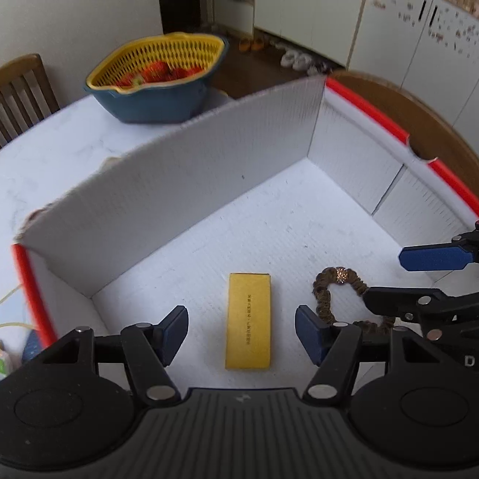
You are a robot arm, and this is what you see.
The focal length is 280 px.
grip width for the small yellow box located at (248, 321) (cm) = 3.1
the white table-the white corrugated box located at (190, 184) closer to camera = white corrugated box
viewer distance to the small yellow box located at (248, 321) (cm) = 18.7
